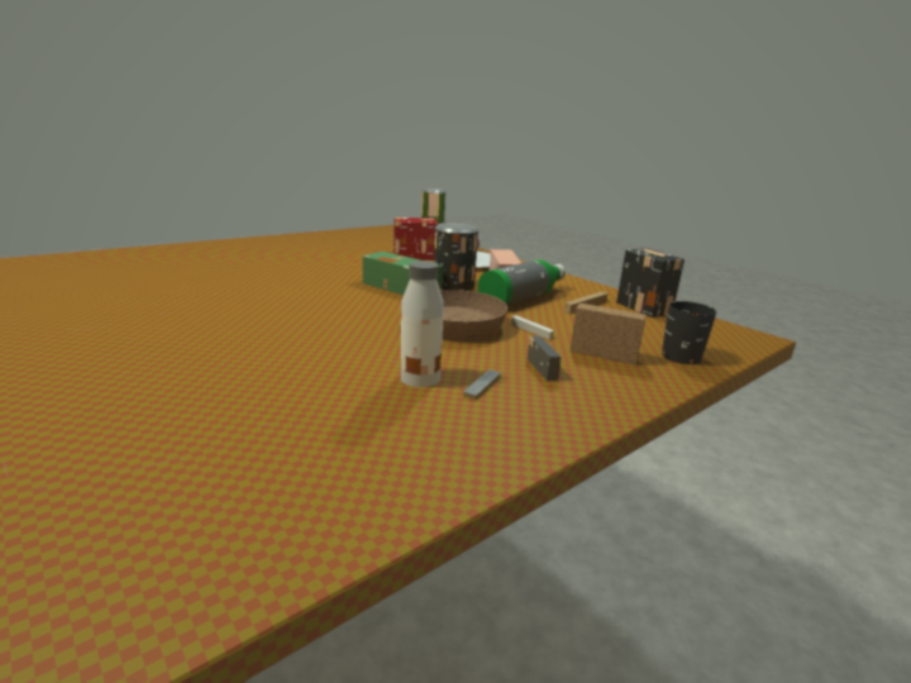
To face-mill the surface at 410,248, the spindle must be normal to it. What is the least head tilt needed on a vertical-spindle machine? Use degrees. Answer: 90 deg
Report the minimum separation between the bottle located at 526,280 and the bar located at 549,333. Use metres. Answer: 0.04 m
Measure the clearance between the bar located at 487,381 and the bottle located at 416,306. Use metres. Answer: 0.04 m
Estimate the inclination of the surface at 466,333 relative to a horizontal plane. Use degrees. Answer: 71 deg
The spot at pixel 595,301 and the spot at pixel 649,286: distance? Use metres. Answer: 0.09 m
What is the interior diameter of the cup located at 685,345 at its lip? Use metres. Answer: 0.05 m
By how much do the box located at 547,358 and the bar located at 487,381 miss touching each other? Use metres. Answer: 0.05 m
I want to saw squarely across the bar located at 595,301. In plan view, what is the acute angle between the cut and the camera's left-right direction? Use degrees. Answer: 46 deg
